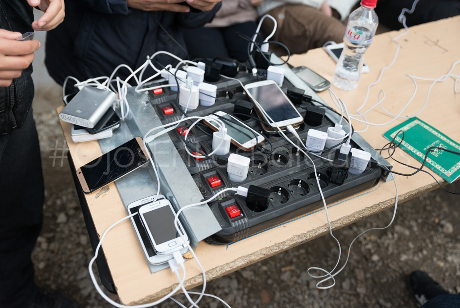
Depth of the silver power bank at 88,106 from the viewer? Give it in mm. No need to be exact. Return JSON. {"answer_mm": 765}
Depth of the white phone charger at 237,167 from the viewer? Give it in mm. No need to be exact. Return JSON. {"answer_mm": 668}
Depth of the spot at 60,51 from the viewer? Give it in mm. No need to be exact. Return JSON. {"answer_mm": 999}
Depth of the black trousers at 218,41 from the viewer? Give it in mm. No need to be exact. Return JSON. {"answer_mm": 1222}
